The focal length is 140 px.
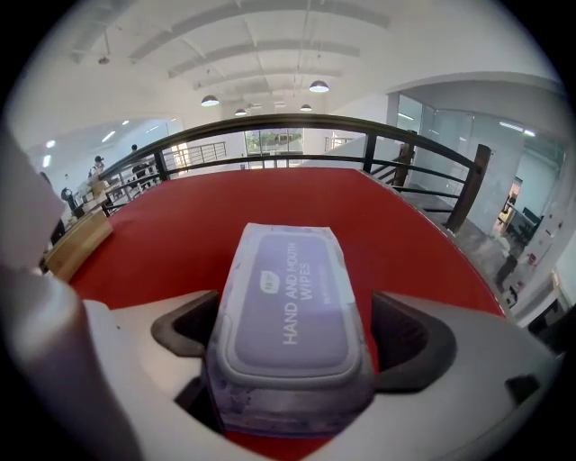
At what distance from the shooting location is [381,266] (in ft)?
0.582

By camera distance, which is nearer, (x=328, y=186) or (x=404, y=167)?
(x=328, y=186)

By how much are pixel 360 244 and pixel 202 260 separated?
26.6 centimetres

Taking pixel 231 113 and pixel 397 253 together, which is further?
pixel 231 113

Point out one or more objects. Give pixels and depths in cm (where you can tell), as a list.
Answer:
- packet (289, 306)
- dark metal railing (296, 125): 64.5 cm

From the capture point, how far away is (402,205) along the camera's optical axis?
1.080 ft

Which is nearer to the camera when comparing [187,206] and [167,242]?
[167,242]

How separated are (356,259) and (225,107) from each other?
844.6cm

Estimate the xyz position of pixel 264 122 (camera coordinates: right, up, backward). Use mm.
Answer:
(-136, 563, -630)

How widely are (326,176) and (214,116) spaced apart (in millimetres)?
7989

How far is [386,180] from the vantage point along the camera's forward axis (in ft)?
7.618

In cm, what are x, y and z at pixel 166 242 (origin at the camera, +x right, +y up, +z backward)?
(-25.4, -3.5, -22.5)

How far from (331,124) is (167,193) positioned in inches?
35.34

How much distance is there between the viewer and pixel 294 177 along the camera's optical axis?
21.23 inches

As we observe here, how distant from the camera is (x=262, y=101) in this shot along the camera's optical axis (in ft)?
16.620

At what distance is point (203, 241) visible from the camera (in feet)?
0.757

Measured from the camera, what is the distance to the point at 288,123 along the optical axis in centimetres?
63.6

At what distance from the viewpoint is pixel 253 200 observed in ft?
1.210
